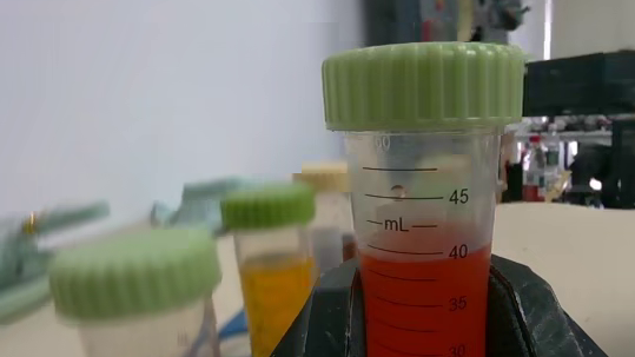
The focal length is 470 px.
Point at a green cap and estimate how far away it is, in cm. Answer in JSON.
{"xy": [451, 85], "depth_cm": 6.6}
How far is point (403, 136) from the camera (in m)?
0.07
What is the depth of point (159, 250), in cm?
9.7
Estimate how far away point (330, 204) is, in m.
0.23
